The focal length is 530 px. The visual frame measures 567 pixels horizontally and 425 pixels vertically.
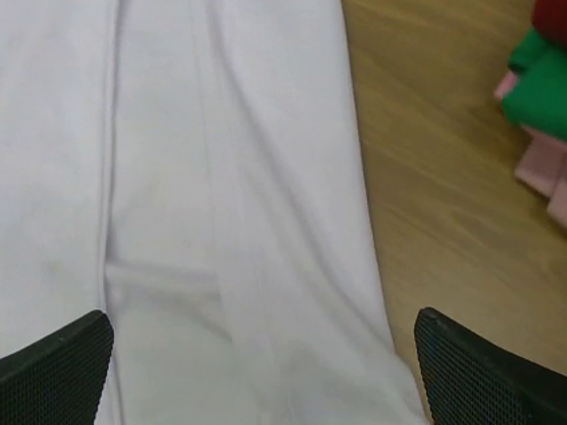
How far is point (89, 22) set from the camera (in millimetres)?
347

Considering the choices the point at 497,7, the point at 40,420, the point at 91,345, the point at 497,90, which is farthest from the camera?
the point at 497,7

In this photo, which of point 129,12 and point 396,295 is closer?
point 396,295

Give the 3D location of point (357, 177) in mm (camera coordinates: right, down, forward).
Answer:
(43, -20, 308)

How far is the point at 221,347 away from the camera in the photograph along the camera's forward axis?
301mm

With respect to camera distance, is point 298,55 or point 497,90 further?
point 298,55

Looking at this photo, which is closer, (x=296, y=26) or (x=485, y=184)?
(x=485, y=184)

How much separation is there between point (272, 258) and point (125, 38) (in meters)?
0.17

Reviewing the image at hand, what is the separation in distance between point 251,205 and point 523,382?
235 mm

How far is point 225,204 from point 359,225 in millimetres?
80

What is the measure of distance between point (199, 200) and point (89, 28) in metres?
0.14

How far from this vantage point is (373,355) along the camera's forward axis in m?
0.28

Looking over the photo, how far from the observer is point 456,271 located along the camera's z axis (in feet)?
0.96

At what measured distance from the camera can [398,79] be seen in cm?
31.8

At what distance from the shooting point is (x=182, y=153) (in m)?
0.33

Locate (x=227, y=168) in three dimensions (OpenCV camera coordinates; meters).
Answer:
(-0.034, -0.026, 0.319)

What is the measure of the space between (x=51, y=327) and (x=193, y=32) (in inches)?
8.03

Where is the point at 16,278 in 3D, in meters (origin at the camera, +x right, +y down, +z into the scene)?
(-0.167, 0.041, 0.325)

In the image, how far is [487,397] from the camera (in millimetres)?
97

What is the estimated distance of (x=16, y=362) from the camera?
10.3 cm

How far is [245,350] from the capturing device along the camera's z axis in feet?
0.98

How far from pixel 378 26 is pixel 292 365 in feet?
0.68

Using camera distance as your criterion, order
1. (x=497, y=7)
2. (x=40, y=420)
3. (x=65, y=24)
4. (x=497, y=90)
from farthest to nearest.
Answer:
1. (x=65, y=24)
2. (x=497, y=7)
3. (x=497, y=90)
4. (x=40, y=420)
